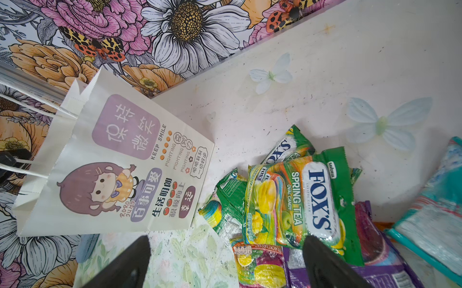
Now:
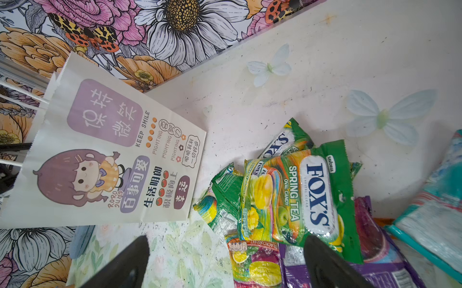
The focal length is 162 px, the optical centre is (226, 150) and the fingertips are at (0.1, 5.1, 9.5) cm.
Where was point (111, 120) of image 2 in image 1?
[131, 134]
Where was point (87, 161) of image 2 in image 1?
[106, 173]
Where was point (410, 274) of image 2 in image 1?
[409, 276]
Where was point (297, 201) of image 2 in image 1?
[300, 206]
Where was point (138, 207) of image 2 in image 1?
[147, 216]
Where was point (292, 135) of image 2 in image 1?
[294, 141]
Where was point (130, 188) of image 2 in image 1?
[141, 198]
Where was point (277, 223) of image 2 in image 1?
[280, 227]
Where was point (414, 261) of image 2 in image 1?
[413, 264]
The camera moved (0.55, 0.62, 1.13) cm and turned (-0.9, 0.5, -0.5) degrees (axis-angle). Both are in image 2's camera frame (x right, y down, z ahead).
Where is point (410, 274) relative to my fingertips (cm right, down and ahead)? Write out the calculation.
In image 1: (409, 276)
Lens distortion: small
With the camera's turn undone = (409, 276) rotated by (0.9, -0.5, 0.5) degrees = (403, 272)
Shift in x = 403 - 410 = -7 px, too small to triangulate
Depth ≈ 16.7 cm
Right of the camera ≈ 19.0 cm
Down from the camera ≈ 12.0 cm
Offset = (right, down, depth) - fingertips = (19.0, 12.0, 16.7) - (0.1, 5.1, 9.5) = (18.9, 6.9, 7.2) cm
If I closed now, would that point be between the fingertips? no
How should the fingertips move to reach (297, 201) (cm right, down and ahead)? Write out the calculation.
In image 1: (300, 206)
Lens distortion: small
With the camera's turn undone = (300, 206) rotated by (0.9, -0.5, 0.5) degrees = (297, 204)
Shift in y = 204 - 201 = 3 px, too small to triangulate
Depth ≈ 21.8 cm
Right of the camera ≈ 9.5 cm
Down from the camera ≈ 6.4 cm
Offset = (right, down, depth) - fingertips = (9.5, 6.4, 21.8) - (0.1, 5.1, 9.5) = (9.4, 1.3, 12.3) cm
If I closed now, would that point be between the fingertips? no
